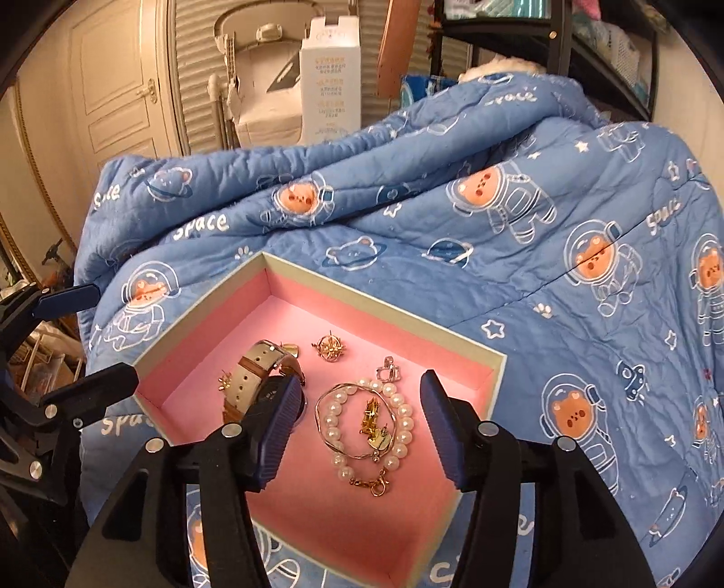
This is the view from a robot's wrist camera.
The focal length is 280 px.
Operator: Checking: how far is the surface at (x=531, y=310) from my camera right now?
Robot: 9.5 inches.
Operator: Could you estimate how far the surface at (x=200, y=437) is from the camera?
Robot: 6.0 inches.
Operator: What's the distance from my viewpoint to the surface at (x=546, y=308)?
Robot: 9.4 inches.
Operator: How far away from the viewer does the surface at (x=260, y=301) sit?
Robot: 9.3 inches.
